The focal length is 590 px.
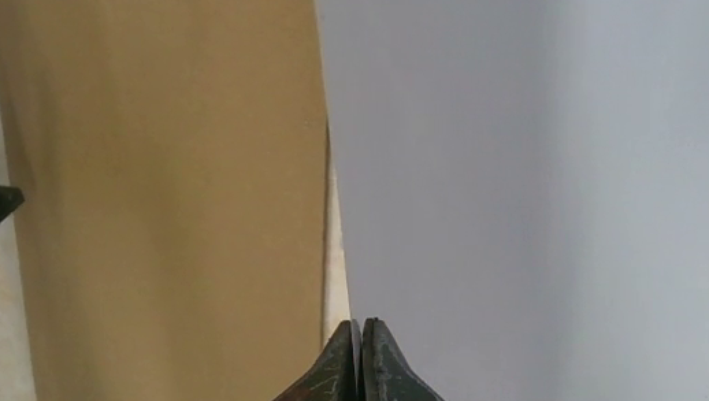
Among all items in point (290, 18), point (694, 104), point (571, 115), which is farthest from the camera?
point (290, 18)

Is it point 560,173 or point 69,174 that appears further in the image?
point 69,174

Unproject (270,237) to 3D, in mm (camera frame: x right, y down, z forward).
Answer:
(-51, 23, 368)

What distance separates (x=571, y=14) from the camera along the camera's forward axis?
0.257 metres

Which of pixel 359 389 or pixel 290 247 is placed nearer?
pixel 359 389

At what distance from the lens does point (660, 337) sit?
0.258 meters

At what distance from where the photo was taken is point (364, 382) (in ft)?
0.336

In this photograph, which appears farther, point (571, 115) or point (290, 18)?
point (290, 18)

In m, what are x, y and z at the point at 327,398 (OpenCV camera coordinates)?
(-0.004, 0.031, 0.091)

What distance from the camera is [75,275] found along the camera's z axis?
1.551 feet

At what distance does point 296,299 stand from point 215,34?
16.5 cm

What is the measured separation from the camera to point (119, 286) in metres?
0.448

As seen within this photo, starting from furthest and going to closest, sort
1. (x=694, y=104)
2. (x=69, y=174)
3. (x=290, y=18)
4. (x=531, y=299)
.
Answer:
1. (x=69, y=174)
2. (x=290, y=18)
3. (x=531, y=299)
4. (x=694, y=104)

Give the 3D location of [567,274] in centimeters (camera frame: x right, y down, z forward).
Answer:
(10.1, 3.5, 27.5)

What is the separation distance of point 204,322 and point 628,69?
0.306m

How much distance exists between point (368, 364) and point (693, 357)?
21.1cm

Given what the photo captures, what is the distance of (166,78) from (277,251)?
132mm

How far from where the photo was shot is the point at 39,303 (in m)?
0.506

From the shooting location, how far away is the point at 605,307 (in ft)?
0.878

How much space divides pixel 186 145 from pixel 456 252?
0.629ft

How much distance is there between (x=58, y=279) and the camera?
0.486m

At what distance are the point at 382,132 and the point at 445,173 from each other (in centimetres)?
4.1

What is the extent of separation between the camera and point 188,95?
38.1 cm
